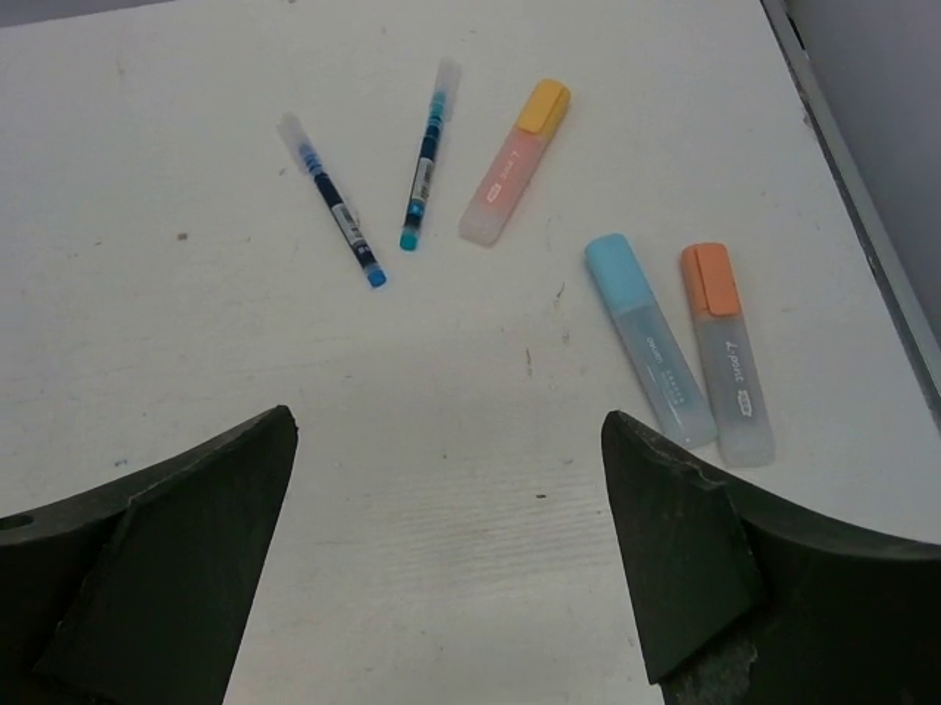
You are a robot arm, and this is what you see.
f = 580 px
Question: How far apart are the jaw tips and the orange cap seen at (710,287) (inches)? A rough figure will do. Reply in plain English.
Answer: Something like 8 inches.

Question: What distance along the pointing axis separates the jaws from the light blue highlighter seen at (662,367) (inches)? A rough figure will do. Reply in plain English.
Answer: Roughly 4 inches ahead of the tips.

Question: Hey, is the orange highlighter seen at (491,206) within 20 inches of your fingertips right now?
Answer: Yes.

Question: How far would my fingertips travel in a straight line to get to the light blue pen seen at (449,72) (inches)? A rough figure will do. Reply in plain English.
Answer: Estimated at 12 inches.

